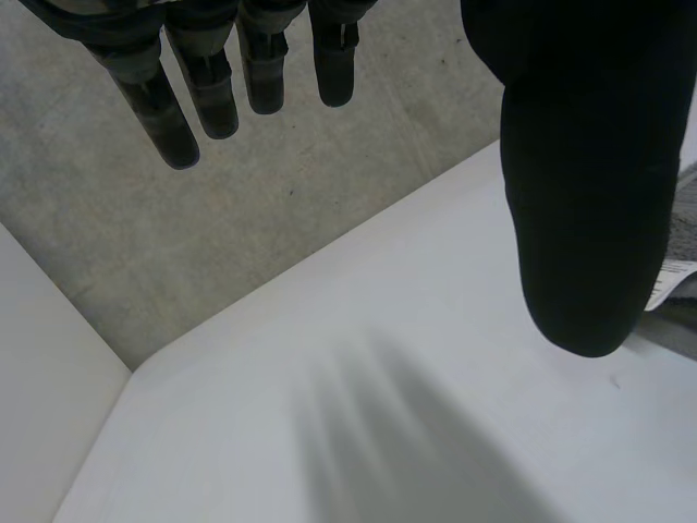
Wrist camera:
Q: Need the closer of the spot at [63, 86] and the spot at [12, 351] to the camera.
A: The spot at [12, 351].
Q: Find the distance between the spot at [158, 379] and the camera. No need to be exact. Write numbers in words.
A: Five hundred sixty-two millimetres.
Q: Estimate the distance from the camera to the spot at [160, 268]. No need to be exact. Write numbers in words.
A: Six hundred forty-five millimetres.
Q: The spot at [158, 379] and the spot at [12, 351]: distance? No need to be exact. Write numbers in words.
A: One hundred sixty-three millimetres.
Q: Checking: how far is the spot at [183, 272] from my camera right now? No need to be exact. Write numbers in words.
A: Six hundred fifty-four millimetres.
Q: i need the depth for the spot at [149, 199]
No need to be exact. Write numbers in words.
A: Six hundred eighteen millimetres.
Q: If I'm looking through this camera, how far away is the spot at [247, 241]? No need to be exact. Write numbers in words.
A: Six hundred sixty-four millimetres.
